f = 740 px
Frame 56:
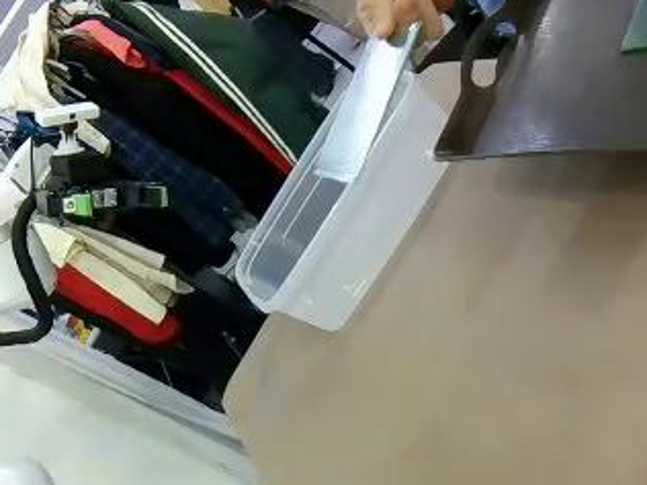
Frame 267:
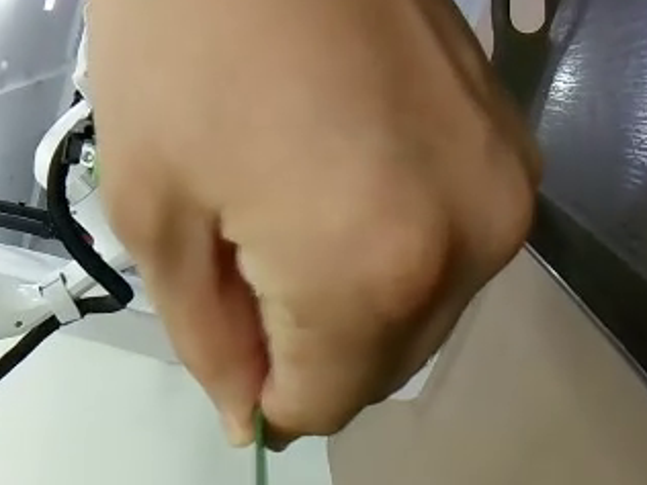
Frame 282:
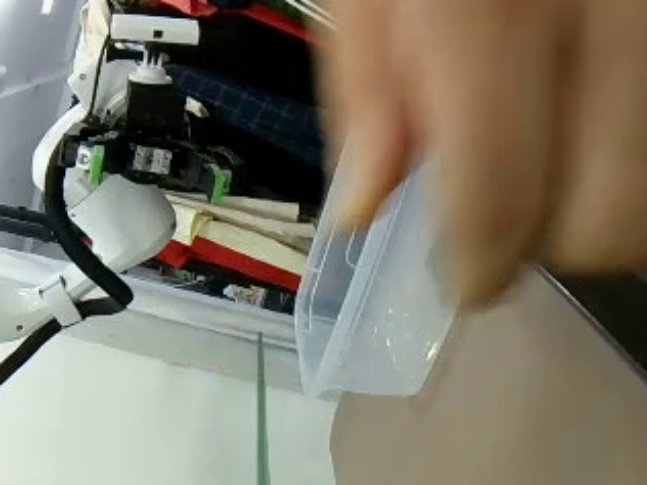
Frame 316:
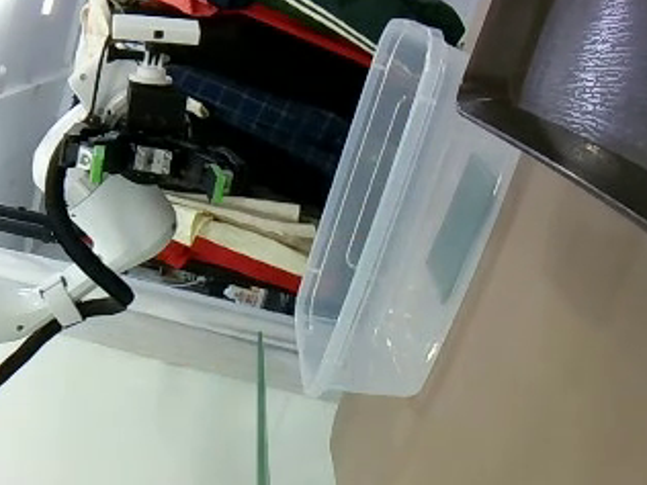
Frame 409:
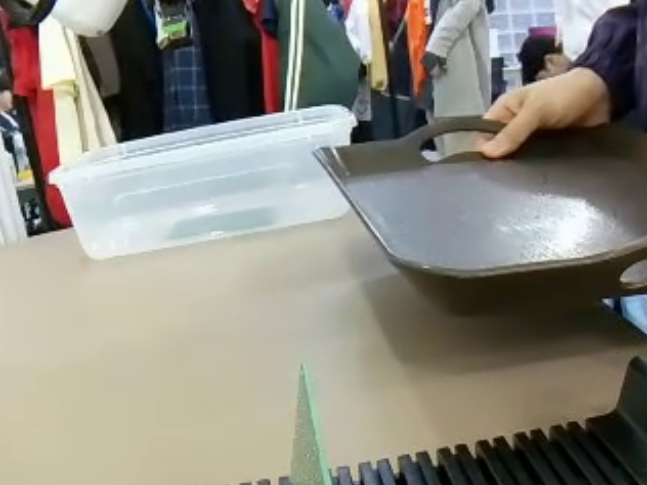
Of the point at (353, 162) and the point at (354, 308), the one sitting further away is the point at (353, 162).
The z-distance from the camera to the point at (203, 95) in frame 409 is 6.2 feet.
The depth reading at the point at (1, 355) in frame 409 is 1.7 feet.
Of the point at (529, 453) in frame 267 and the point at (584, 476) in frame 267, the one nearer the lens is the point at (584, 476) in frame 267.
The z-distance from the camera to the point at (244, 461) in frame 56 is 6.9 feet.
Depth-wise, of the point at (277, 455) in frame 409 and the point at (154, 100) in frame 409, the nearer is the point at (277, 455) in frame 409.
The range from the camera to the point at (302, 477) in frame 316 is 6.4 feet.
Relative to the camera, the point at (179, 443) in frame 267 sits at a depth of 6.2 feet.
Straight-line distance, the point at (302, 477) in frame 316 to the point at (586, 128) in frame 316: 5.7 feet.
